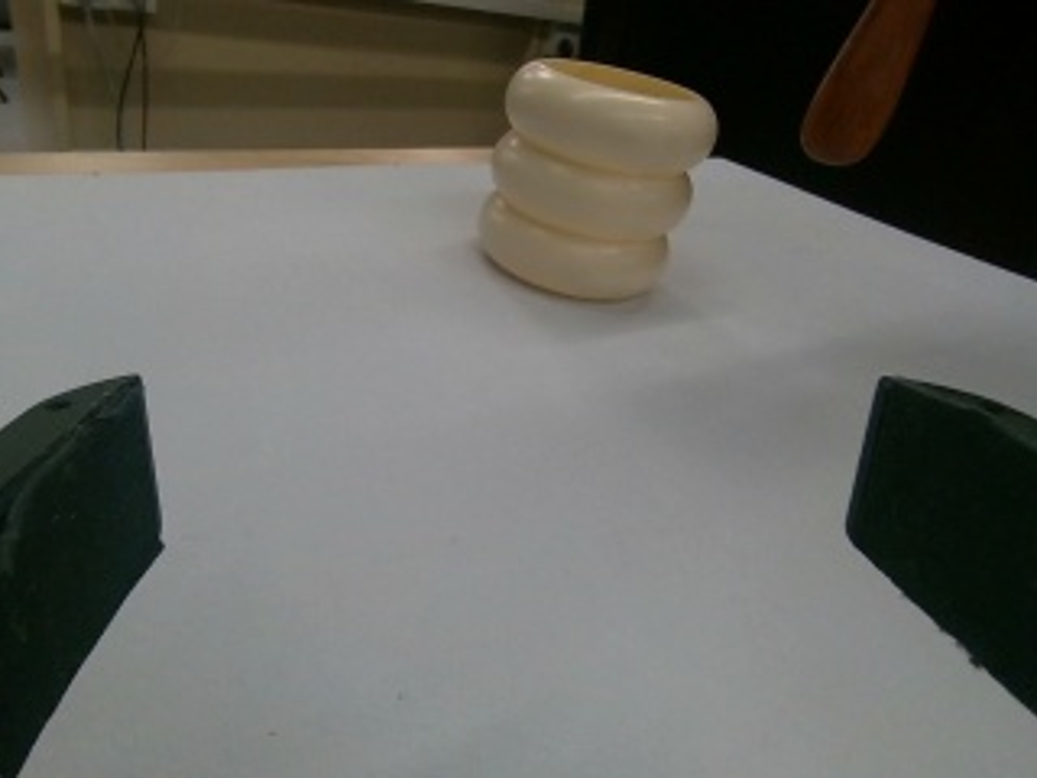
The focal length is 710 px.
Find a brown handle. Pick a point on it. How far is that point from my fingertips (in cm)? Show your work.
Where the fingertips would meet: pixel (490, 402), depth ≈ 11.2 cm
Brown handle: pixel (850, 111), depth ≈ 27.7 cm
Ahead = object depth − fingertip depth = 27.7 − 11.2 = 16.5 cm
Right of the fingertips ≈ 15.8 cm
Down from the fingertips ≈ -11.2 cm
Distance = √(ahead² + right² + down²) = √(16.5² + 15.8² + (-11.2)²) = 25.4 cm
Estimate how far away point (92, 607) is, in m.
0.077
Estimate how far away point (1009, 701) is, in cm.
19.2
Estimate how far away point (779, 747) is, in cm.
16.8
